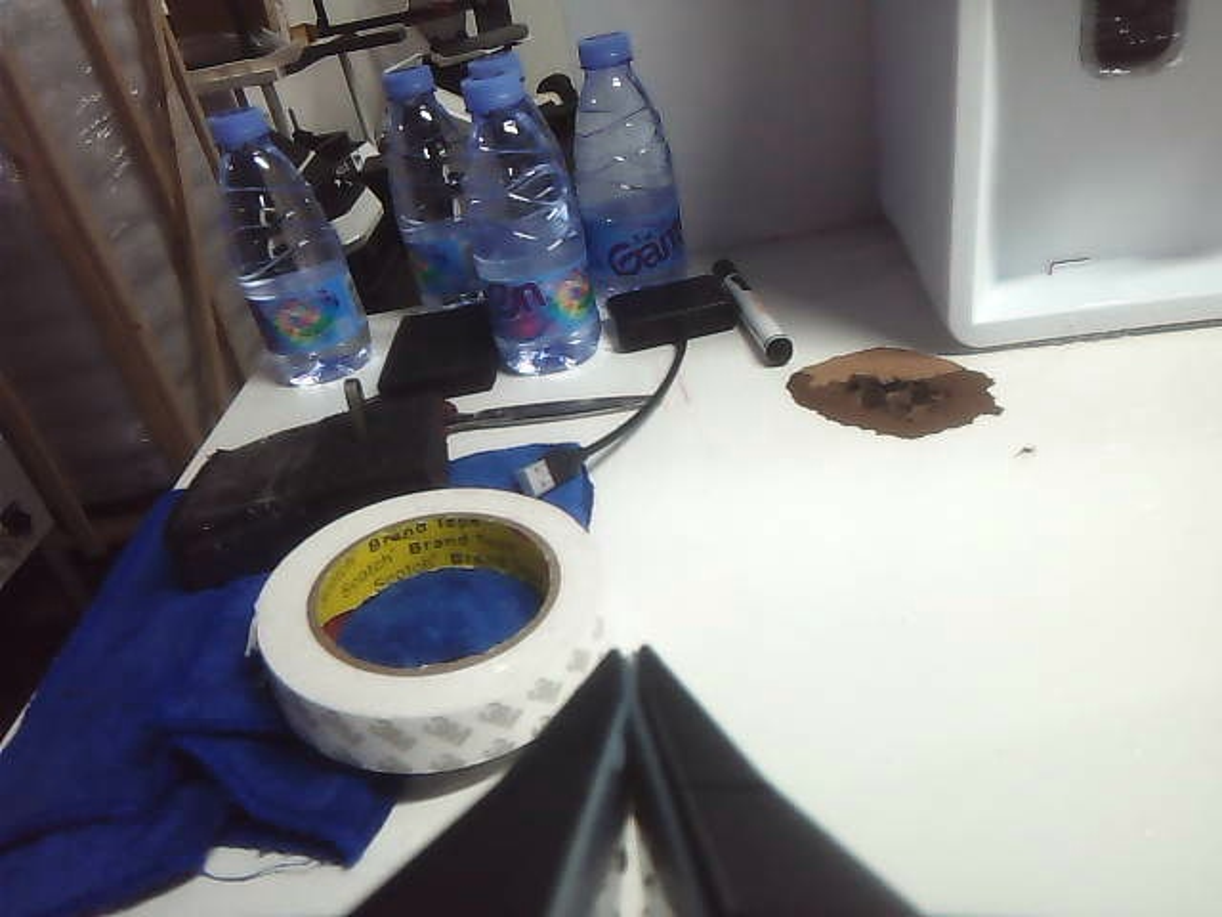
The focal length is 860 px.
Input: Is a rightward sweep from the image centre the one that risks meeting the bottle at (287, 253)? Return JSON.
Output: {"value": "no"}
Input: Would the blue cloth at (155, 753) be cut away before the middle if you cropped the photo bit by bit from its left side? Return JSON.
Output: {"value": "yes"}
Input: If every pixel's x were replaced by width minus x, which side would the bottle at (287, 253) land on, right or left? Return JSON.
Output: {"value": "right"}
